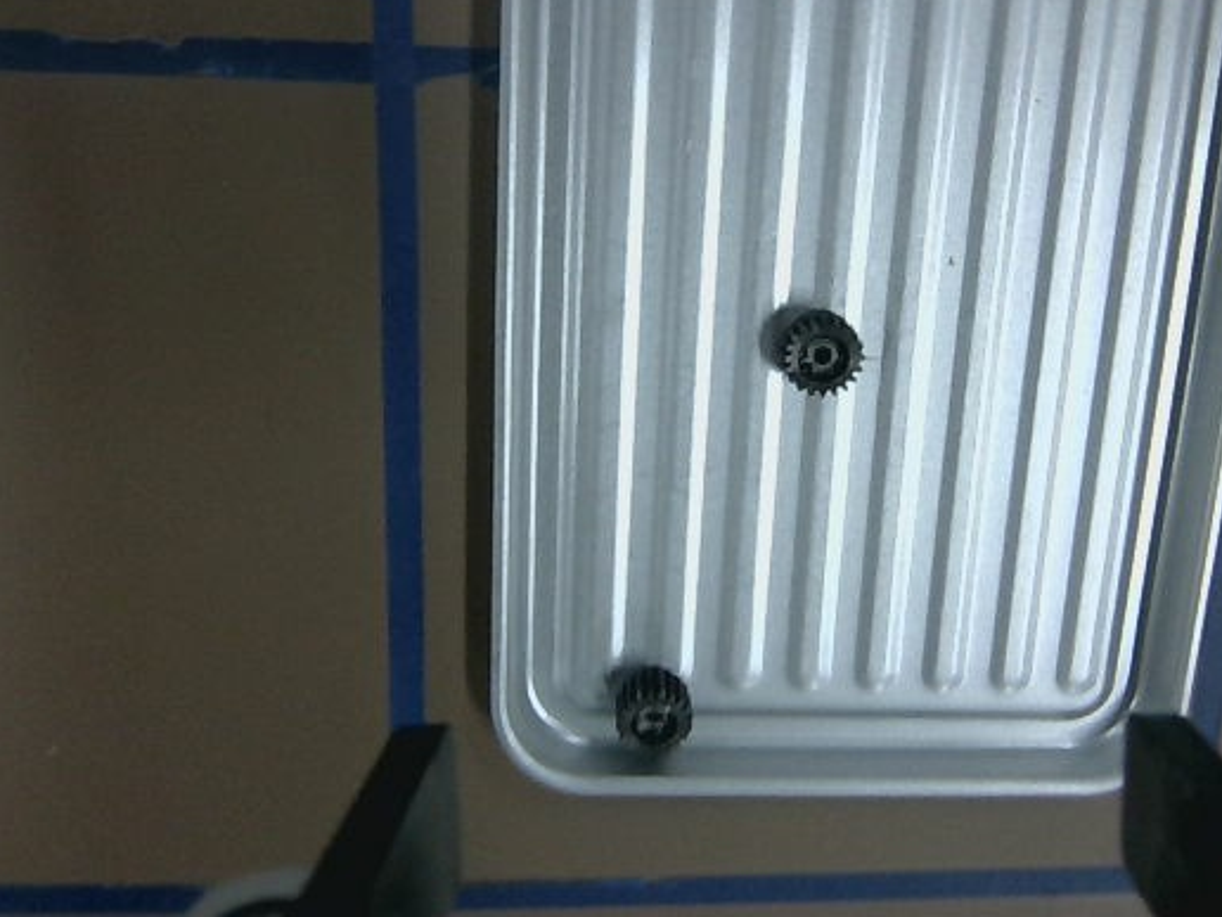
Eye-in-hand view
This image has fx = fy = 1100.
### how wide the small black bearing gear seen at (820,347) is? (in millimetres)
around 23 millimetres

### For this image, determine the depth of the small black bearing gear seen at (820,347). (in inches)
around 11.5 inches

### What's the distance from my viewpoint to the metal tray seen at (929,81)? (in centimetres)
around 28.6 centimetres

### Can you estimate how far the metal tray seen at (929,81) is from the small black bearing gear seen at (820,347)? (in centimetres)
around 7.5 centimetres

